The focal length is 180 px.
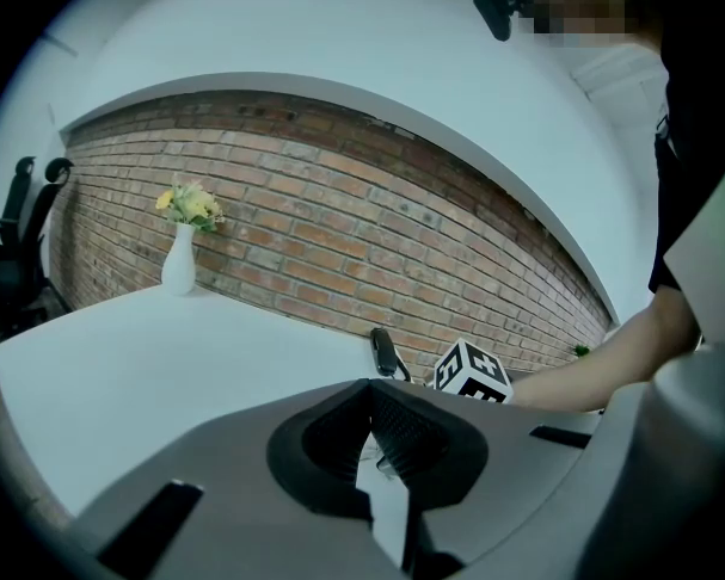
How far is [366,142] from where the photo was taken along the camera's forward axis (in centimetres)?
46.5

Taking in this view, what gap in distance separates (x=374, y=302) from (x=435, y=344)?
290 millimetres

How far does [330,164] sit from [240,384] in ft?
1.928

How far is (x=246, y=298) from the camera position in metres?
0.520

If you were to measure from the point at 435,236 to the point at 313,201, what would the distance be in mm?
393

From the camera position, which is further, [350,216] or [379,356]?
[350,216]

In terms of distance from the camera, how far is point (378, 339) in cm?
49.8

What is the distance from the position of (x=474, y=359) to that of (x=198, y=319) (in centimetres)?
54.8

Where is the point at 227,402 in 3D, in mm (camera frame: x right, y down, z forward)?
(-202, 167, 206)

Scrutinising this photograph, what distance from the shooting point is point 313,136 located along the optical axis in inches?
17.50

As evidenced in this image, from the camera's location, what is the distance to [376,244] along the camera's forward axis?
53.4 cm

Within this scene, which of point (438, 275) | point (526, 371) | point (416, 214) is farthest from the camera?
point (526, 371)

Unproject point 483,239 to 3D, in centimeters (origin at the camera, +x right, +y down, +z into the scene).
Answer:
(43.5, -18.6, 56.8)

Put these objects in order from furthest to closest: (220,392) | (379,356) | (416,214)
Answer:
(416,214) → (379,356) → (220,392)

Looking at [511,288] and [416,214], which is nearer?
[416,214]

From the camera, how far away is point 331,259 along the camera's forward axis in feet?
1.734

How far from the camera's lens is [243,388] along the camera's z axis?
0.245 m

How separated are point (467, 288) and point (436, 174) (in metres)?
0.407

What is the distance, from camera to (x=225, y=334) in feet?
1.147

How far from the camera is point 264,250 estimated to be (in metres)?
0.499

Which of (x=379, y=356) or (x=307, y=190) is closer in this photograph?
(x=379, y=356)

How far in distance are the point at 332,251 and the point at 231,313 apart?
13.42 inches

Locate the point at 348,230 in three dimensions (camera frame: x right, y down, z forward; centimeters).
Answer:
(-4.3, -17.5, 51.7)
